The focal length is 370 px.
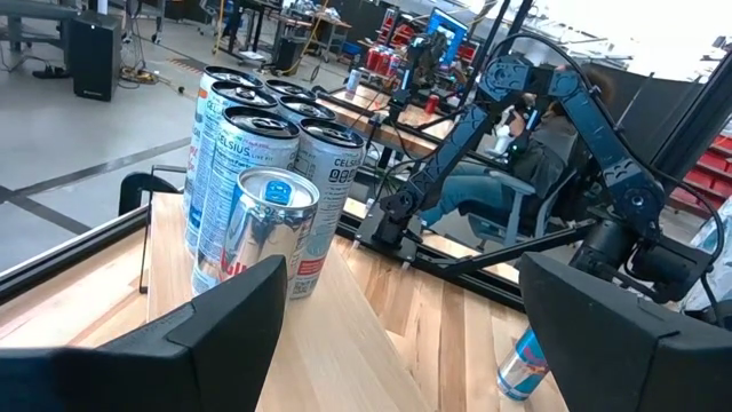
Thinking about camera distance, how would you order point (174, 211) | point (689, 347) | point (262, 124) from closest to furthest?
point (689, 347), point (262, 124), point (174, 211)

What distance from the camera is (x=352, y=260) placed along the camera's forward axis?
2.324 feet

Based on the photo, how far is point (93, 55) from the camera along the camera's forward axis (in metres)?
3.016

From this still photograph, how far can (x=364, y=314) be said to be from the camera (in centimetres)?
36.5

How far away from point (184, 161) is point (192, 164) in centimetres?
261.7

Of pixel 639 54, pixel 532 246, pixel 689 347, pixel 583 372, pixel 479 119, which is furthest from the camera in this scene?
pixel 639 54

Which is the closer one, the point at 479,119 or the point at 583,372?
the point at 583,372

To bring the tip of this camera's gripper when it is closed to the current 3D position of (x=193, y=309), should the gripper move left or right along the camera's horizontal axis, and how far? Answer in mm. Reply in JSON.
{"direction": "left", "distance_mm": 44}

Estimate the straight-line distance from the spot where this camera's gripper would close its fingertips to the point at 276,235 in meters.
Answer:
0.132

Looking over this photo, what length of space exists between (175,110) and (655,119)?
4.551 m

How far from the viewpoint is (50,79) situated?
3179mm

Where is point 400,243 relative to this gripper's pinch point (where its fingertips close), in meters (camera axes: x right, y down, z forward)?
(0.057, 0.051, 0.652)

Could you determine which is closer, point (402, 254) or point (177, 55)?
point (402, 254)

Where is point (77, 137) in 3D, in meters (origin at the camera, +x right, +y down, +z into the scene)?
(-1.979, -0.484, 2.492)

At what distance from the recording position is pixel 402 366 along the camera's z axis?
0.322 meters

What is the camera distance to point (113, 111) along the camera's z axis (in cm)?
302.5

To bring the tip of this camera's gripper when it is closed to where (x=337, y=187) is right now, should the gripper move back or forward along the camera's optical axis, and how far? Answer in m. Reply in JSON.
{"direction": "forward", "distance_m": 0.179}

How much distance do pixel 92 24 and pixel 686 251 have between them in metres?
3.901

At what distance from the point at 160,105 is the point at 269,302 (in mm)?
4019

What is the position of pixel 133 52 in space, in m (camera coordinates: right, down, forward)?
(-2.709, -1.809, 4.227)

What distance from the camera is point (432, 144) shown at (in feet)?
5.481

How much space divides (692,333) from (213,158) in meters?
0.268

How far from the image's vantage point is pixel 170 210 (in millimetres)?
403

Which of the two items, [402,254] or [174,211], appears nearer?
[174,211]

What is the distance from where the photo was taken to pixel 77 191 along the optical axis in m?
1.992

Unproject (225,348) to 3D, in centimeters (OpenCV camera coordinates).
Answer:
(-2.7, 2.6, 6.9)

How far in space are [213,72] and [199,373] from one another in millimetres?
334
